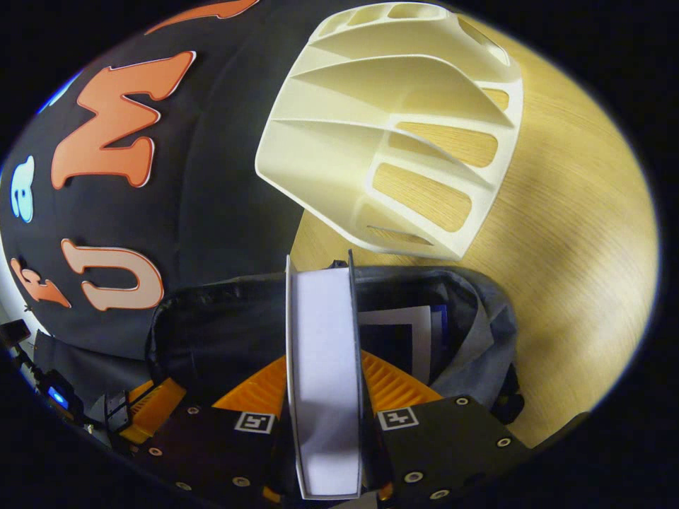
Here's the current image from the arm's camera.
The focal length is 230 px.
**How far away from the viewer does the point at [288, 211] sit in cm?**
56.3 centimeters

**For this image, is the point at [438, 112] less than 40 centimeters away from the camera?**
yep

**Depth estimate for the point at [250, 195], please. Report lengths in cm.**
47.4 centimeters

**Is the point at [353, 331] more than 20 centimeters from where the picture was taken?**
nope

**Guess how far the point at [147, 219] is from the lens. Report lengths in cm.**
35.5 centimeters

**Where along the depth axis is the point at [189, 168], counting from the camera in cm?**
35.1 centimeters

